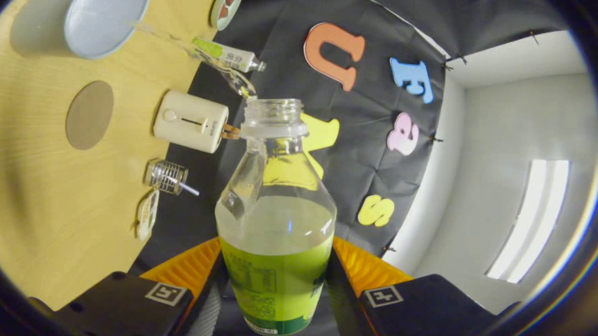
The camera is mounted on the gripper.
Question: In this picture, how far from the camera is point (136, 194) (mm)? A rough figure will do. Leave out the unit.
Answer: 520

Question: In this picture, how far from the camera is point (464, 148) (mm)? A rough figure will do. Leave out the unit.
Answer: 1518

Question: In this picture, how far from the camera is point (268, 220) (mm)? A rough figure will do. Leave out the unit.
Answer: 94

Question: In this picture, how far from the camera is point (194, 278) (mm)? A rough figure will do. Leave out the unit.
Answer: 85

